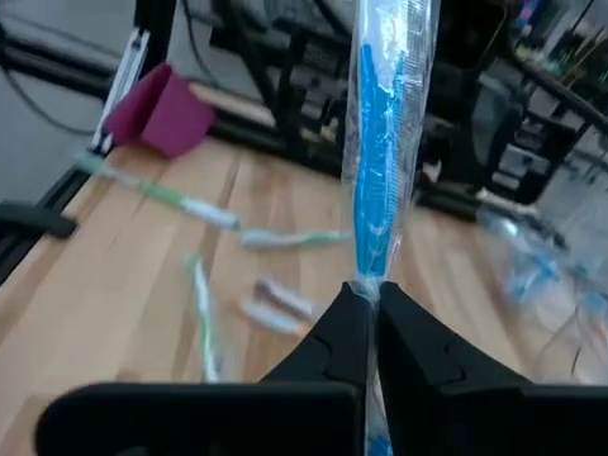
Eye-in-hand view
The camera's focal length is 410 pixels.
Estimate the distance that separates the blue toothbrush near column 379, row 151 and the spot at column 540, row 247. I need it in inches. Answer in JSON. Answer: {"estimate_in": 23.6}
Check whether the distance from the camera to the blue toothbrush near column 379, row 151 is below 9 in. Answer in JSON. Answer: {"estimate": true}
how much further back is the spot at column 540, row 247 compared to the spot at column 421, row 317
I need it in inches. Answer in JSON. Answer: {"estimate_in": 20.3}
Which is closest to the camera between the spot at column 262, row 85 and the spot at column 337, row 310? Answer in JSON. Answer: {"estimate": "spot at column 337, row 310"}
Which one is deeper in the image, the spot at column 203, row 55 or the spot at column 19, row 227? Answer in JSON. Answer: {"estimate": "spot at column 203, row 55"}
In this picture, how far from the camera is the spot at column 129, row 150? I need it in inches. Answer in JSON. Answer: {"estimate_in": 19.7}
